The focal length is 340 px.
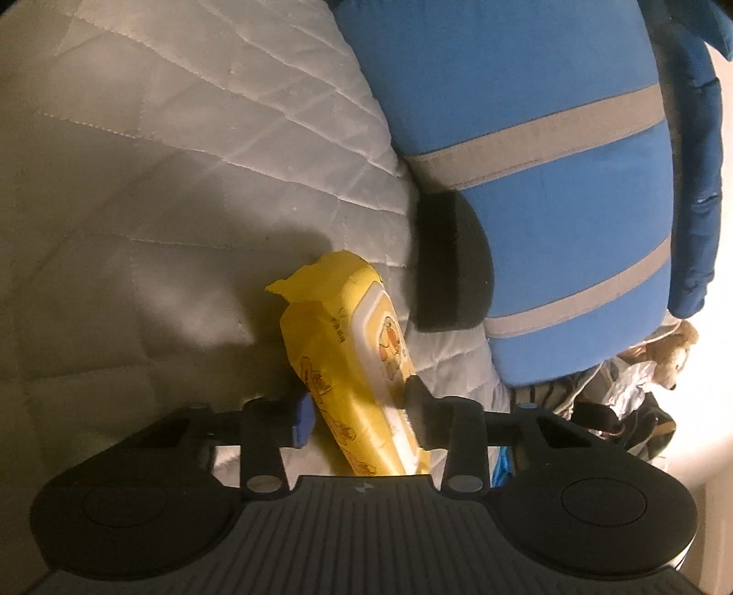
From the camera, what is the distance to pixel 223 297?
128mm

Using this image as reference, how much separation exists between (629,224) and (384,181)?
28.9 cm

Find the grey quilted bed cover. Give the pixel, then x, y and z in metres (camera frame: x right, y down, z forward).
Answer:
[160, 183], at (-0.076, -0.045, 0.105)

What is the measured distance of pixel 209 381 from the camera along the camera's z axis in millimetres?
117

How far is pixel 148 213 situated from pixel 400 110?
24.0cm

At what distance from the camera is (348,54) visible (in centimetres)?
23.1

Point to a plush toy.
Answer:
(673, 353)

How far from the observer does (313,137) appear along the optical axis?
191 millimetres

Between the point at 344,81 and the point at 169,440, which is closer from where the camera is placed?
the point at 169,440

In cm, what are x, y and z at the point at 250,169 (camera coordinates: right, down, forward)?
(-5.4, -6.4, 14.6)

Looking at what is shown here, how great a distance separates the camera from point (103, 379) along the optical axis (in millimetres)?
81

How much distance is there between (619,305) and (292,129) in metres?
0.45

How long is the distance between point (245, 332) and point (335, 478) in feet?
0.29

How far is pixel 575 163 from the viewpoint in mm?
257

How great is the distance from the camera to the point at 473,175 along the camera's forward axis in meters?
0.28

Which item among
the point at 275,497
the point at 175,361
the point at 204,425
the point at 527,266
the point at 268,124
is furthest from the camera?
the point at 527,266

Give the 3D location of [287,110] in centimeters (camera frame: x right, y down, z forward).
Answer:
(-4.4, -11.3, 17.1)

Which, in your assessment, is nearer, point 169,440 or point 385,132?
point 169,440

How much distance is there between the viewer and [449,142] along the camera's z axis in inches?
10.57
